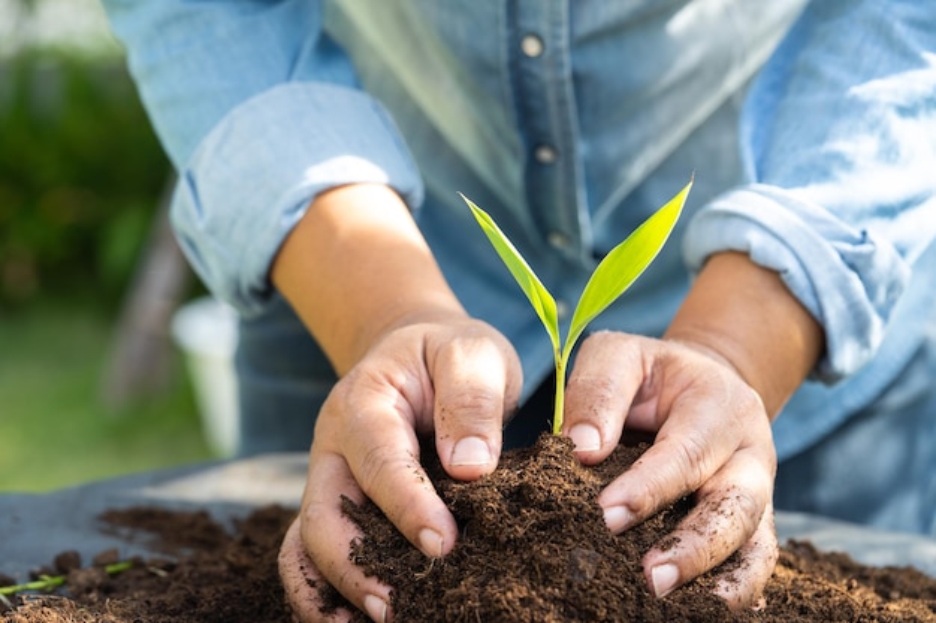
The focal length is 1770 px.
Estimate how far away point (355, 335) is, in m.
0.781
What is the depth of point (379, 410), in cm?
68.6
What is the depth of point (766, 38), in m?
0.895
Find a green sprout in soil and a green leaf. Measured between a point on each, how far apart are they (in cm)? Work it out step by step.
Green sprout in soil: pixel (597, 283), depth ≈ 67.4 cm
Green leaf: pixel (624, 266), depth ≈ 66.8 cm
Gap in the image plane ≈ 1.1 cm
Depth gap = 67.4 − 66.8 = 0.6 cm
Distance = √(gap in the image plane² + depth gap²) = √(1.1² + 0.6²) = 1.3 cm
